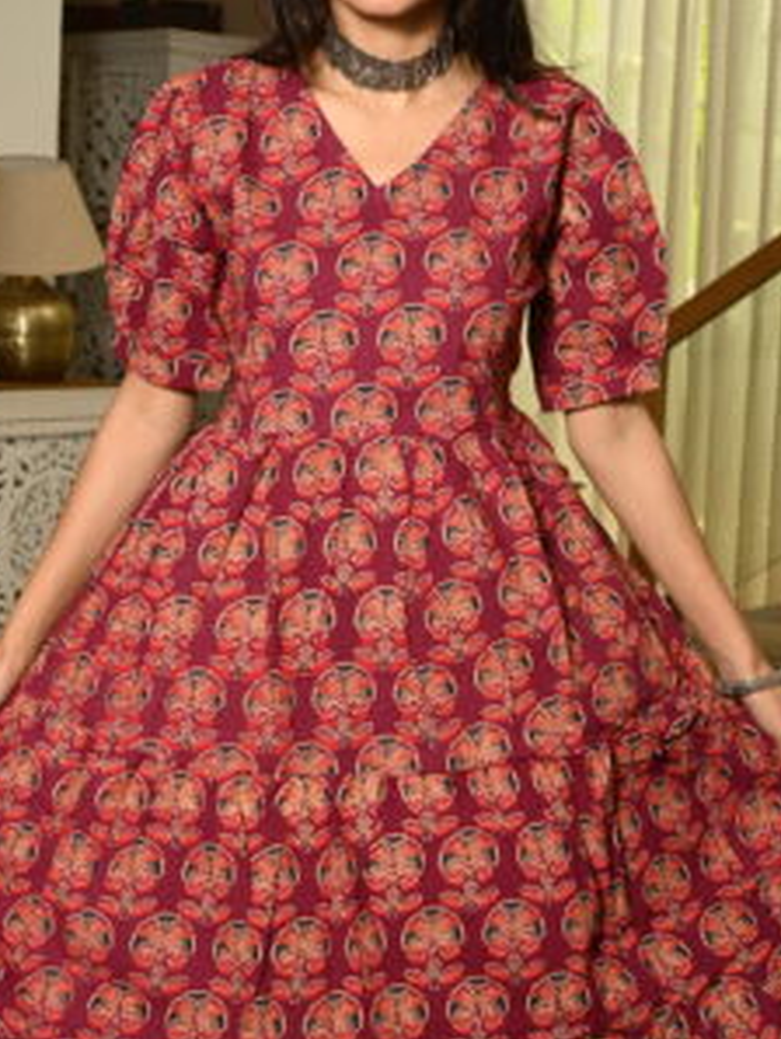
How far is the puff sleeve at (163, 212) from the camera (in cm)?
197.1
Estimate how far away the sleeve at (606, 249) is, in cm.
197.2
